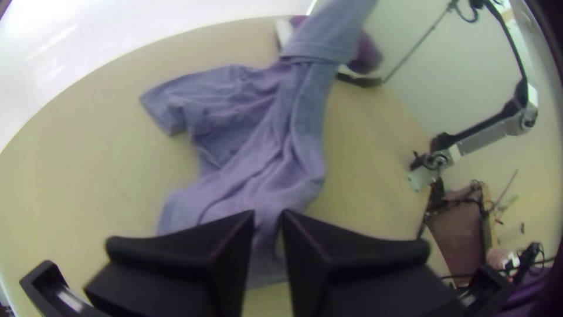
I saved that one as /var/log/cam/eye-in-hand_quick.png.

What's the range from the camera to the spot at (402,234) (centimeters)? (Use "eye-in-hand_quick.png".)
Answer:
It's about 34.3 centimetres away.
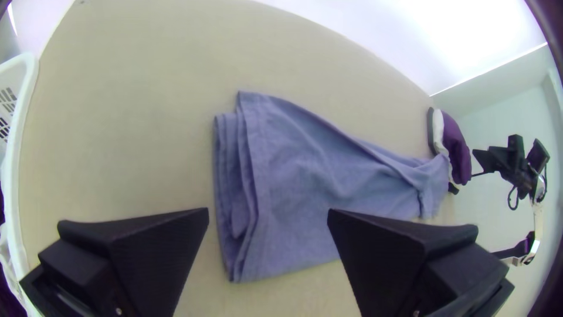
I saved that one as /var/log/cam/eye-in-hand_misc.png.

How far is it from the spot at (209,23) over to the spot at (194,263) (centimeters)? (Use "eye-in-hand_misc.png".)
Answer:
I'd say 27.7 centimetres.
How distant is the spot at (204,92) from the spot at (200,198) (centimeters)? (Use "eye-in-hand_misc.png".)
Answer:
10.7 centimetres
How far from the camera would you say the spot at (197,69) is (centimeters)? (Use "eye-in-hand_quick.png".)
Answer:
About 36.7 centimetres from the camera.
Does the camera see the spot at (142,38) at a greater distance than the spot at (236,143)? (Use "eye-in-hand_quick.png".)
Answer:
yes
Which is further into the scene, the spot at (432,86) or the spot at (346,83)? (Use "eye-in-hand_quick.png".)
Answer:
The spot at (432,86), I'd say.
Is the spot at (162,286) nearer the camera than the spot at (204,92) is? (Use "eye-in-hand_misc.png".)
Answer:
yes
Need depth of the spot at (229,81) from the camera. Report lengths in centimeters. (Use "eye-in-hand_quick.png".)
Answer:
Its depth is about 37.1 centimetres.
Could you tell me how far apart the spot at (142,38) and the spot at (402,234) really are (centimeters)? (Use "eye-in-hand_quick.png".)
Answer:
Roughly 83.3 centimetres.
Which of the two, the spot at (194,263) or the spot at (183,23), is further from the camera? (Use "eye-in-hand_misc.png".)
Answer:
The spot at (183,23) is further.
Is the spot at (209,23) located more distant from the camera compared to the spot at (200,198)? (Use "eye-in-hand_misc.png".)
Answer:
yes
